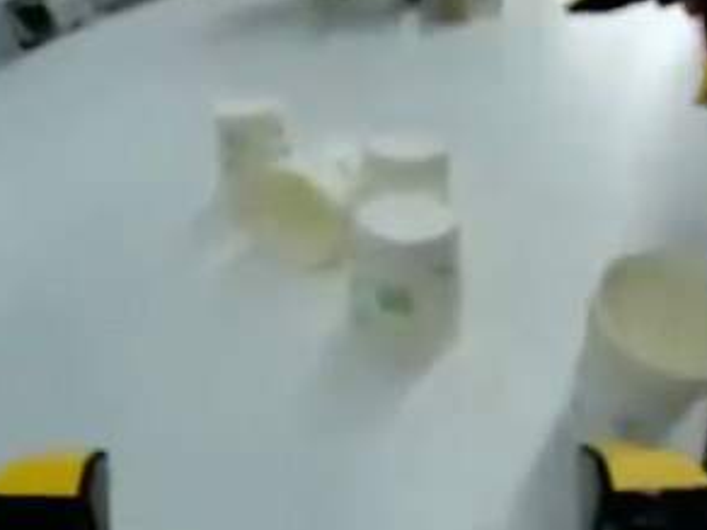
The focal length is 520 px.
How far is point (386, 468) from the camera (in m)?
0.236
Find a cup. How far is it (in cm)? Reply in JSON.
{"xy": [405, 267], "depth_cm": 24.7}
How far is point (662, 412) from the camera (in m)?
0.176
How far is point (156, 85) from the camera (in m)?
0.654
